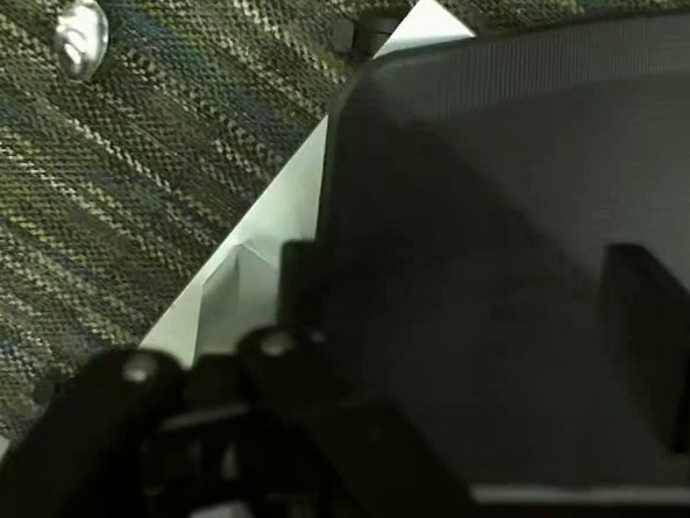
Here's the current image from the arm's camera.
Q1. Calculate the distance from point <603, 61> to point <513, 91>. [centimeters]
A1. Approximately 7.5 cm

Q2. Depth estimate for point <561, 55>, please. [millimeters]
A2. Approximately 638 mm

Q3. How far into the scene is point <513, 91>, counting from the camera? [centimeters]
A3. Approximately 63.7 cm

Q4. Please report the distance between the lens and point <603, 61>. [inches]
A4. Approximately 25.5 in

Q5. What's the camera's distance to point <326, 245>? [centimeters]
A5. Approximately 65.8 cm

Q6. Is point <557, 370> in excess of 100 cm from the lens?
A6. No

